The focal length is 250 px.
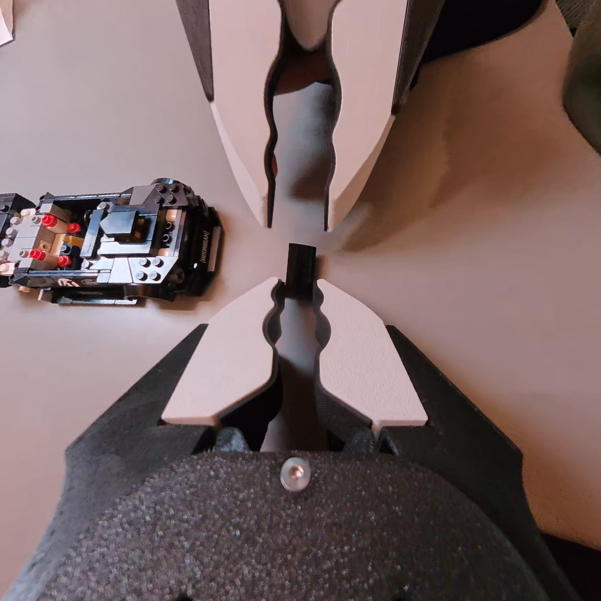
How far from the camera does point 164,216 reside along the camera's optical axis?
0.496 feet

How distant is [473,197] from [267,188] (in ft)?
0.413

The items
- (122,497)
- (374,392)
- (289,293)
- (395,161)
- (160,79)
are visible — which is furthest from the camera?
(160,79)

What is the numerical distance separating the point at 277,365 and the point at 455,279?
118 mm

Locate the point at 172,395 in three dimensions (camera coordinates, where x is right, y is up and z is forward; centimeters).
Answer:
(-3.4, -2.5, 6.8)

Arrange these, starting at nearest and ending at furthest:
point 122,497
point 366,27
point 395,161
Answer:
point 122,497 → point 366,27 → point 395,161

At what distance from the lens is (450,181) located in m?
0.158

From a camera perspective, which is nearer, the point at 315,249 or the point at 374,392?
the point at 374,392

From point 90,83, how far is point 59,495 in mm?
330

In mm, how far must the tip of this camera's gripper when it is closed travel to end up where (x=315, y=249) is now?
24

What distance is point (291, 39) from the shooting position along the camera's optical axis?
12.4 centimetres

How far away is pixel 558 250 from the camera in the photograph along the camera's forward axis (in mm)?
138

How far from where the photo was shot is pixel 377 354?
0.268 ft

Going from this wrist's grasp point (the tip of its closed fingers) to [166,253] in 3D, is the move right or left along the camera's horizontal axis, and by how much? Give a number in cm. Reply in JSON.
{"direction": "left", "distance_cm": 7.6}

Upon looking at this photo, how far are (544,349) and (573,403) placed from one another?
1.03 inches

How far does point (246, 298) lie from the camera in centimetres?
10.8

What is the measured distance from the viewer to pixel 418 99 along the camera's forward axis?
17.8 cm

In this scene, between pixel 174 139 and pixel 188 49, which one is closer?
pixel 174 139

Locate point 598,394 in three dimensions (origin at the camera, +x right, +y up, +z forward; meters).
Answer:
(0.140, -0.044, 0.119)

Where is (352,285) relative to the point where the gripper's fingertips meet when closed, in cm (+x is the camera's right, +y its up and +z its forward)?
(3.2, -0.1, 0.6)

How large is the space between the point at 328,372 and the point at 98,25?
414 millimetres

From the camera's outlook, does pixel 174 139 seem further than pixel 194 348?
Yes

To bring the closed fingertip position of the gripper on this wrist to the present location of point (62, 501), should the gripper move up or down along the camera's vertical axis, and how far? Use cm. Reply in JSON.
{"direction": "down", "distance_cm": 4.8}

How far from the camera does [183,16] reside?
3.68 inches

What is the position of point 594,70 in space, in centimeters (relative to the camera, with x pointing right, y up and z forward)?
(16.5, 12.9, 14.1)

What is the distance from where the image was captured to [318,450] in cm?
12.9

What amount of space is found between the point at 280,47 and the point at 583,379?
0.198 meters
